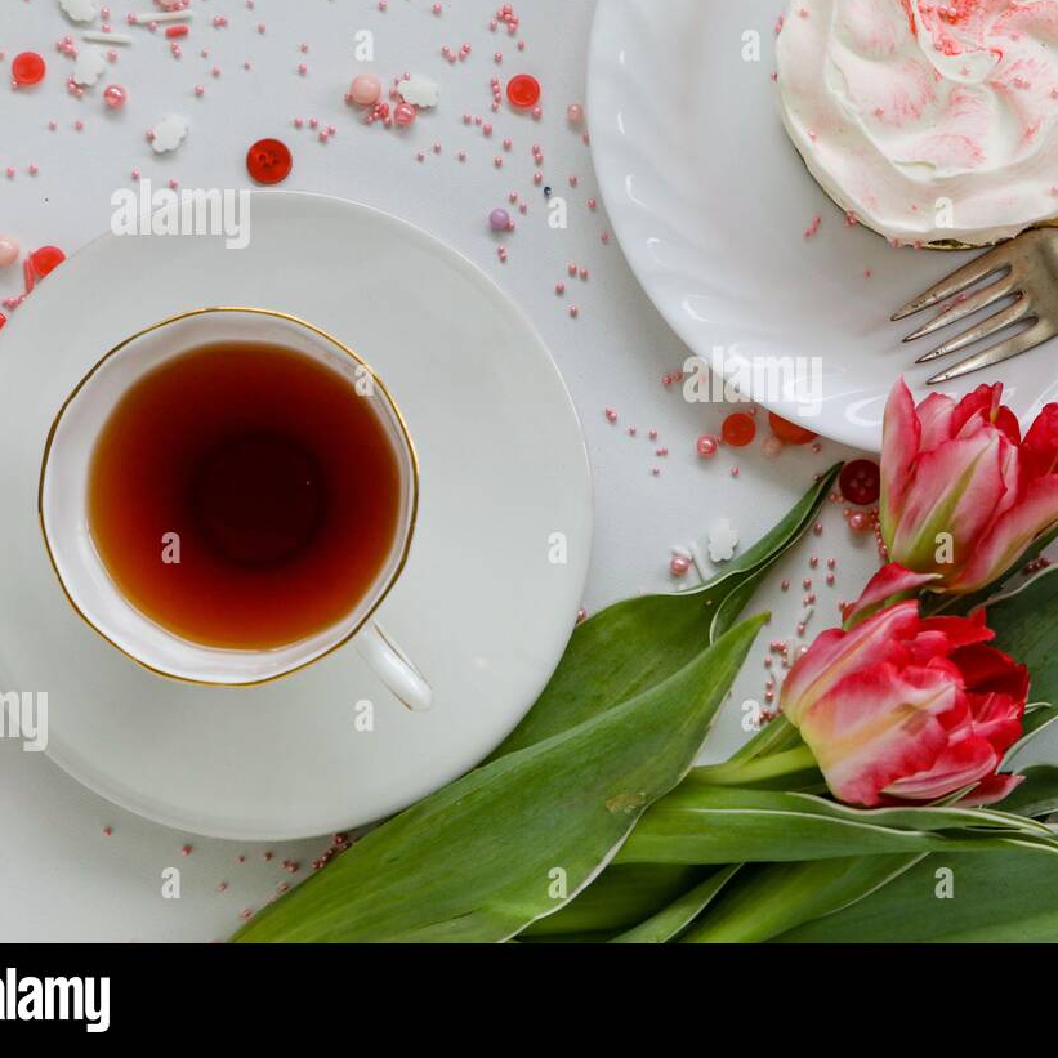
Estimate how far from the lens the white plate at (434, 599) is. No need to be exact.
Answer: ~51 cm.
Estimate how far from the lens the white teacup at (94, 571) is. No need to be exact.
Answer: ~47 cm.
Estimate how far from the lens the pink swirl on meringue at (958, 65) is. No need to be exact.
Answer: ~51 cm.
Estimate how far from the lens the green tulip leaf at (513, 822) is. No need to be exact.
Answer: ~49 cm.
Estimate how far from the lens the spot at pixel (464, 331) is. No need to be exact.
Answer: ~51 cm.
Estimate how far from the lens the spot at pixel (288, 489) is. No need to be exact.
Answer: ~49 cm.
